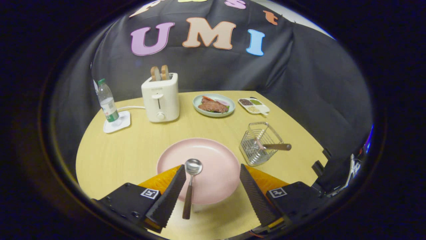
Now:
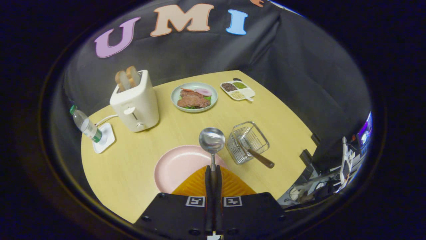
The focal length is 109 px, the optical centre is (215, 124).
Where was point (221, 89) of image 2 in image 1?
[238, 103]
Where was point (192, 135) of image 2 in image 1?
[207, 135]
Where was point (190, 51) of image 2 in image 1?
[215, 68]
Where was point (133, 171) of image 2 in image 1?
[135, 155]
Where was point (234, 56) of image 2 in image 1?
[251, 77]
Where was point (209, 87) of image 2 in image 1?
[227, 99]
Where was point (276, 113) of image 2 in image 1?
[288, 127]
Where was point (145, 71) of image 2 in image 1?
[176, 74]
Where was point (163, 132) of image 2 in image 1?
[180, 127]
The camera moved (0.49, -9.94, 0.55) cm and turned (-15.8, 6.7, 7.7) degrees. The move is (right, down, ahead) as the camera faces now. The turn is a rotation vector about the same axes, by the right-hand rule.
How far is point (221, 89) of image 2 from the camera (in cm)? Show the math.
In image 1: (238, 103)
Lens distortion: too large to triangulate
Depth: about 54.7 cm
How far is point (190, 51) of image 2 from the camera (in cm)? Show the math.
In image 1: (215, 68)
Lens distortion: too large to triangulate
Depth: about 50.4 cm
